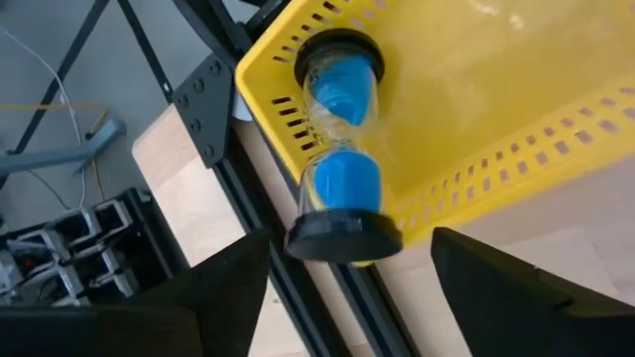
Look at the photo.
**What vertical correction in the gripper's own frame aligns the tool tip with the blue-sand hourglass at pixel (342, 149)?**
Up by 2.1 cm

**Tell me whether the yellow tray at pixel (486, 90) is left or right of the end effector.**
Right

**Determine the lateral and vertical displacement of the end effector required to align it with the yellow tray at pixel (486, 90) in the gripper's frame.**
Right by 6.9 cm / up by 4.4 cm

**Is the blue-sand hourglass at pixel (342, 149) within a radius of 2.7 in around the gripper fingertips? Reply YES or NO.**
YES

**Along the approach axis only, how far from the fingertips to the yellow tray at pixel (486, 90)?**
6.2 cm

